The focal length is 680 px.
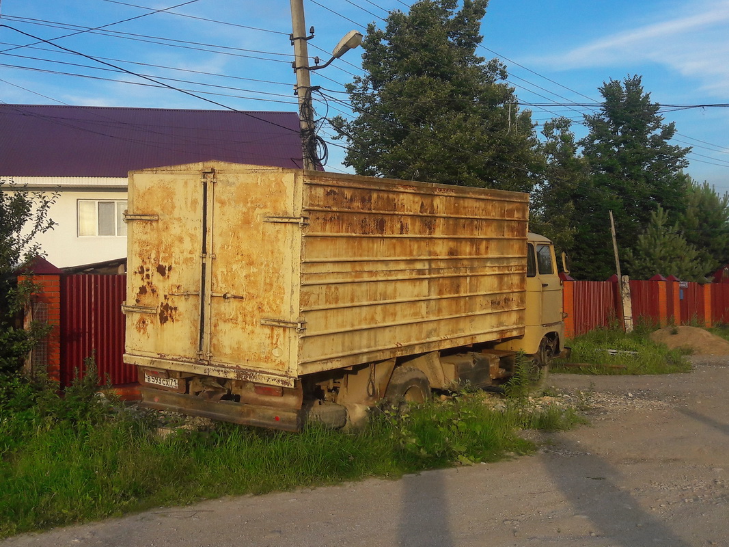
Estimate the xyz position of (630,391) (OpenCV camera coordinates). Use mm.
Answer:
(4332, 1916, 11055)

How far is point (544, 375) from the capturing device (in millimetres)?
10945

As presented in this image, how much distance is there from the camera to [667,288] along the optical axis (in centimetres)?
2155

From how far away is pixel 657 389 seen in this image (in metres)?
11.3

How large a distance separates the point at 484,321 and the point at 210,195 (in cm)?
418

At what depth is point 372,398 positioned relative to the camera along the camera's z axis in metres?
7.30

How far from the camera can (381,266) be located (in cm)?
709

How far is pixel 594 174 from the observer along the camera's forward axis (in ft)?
110

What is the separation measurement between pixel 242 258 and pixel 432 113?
14.3m

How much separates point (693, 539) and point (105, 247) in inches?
605

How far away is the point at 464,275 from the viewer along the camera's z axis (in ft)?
27.6

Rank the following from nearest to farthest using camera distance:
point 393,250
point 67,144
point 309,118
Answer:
point 393,250, point 309,118, point 67,144

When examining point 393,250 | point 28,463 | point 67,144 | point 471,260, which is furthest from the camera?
point 67,144

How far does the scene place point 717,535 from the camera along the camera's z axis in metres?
4.77

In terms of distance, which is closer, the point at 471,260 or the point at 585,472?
the point at 585,472

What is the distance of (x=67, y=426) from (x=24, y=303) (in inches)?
56.7

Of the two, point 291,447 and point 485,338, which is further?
point 485,338

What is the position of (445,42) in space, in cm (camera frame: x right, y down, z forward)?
(241, -683, 2014)

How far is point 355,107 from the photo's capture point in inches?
766

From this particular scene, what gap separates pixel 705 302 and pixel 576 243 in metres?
6.98

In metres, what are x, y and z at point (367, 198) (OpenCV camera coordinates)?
(0.03, -0.76, 6.87)

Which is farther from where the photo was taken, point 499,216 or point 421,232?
point 499,216

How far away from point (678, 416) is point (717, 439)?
1.30 m
